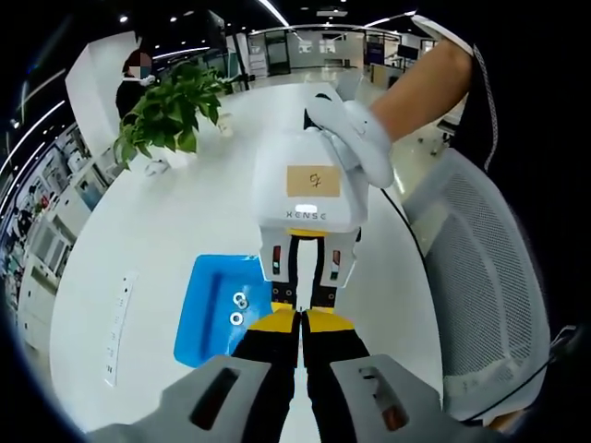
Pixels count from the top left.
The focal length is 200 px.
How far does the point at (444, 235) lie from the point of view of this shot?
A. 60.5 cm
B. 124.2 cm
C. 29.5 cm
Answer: C. 29.5 cm
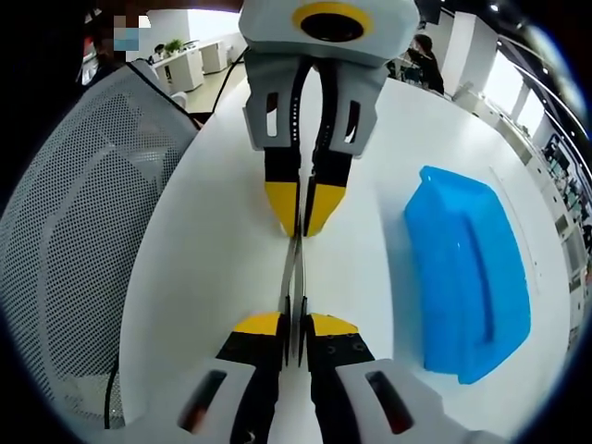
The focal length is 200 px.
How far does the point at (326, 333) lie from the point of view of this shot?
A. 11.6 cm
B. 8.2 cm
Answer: B. 8.2 cm
